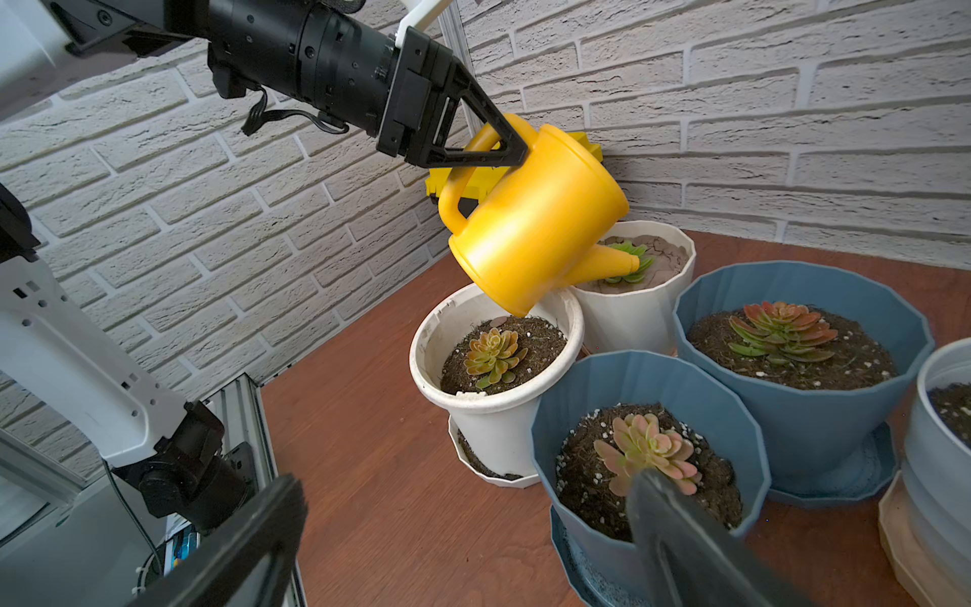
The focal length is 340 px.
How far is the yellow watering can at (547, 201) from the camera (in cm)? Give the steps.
Actual size ≈ 13.6 cm
Edge pixels: (448, 240), (612, 177)
Size in the image = sqrt((612 - 448)^2 + (240 - 177)^2) = 176 px
Depth = focal length * actual size / size in the image = 340 * 13.6 / 176 = 26.3 cm
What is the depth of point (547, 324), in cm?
36.7
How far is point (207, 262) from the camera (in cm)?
63.3
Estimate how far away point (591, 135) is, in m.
0.633
